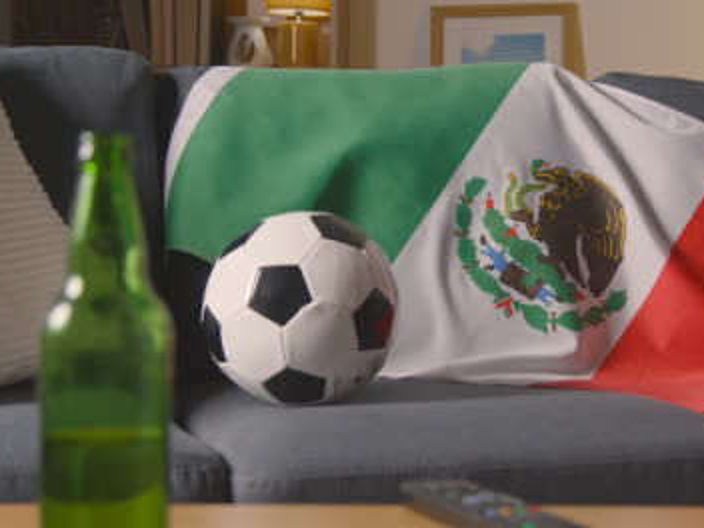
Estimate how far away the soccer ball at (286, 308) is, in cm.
147.6
